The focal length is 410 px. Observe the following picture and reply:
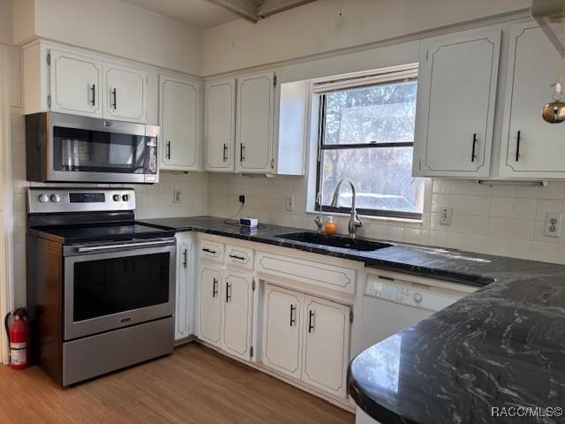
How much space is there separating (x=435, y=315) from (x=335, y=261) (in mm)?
1159

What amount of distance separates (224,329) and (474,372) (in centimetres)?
243

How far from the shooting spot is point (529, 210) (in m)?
2.25

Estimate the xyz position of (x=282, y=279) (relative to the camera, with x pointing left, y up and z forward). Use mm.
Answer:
(-3, -434, 2658)

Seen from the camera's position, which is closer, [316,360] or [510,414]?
[510,414]

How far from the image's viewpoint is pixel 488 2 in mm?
2109

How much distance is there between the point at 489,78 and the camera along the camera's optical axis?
210 cm

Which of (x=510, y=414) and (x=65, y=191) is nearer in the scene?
(x=510, y=414)

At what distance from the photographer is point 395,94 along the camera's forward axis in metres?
2.89

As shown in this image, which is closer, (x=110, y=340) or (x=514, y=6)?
(x=514, y=6)

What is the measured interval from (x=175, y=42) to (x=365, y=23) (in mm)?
1645

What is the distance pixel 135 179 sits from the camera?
3.07 m

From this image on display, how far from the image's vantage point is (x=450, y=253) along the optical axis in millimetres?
2375

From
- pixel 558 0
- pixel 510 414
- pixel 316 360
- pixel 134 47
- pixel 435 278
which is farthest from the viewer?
pixel 134 47

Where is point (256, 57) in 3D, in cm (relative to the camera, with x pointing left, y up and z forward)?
(20, 119, 319)

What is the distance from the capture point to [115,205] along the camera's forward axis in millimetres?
3221

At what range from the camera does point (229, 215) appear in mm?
3855

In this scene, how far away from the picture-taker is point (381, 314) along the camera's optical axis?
215 centimetres

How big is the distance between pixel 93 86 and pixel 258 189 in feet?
4.90

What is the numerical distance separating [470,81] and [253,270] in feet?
5.67

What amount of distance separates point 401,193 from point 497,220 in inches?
26.7

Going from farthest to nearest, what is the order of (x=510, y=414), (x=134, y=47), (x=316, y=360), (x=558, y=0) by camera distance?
(x=134, y=47) > (x=316, y=360) > (x=558, y=0) > (x=510, y=414)

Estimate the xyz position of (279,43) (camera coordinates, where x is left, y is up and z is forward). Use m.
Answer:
(0.02, 1.23, 3.03)
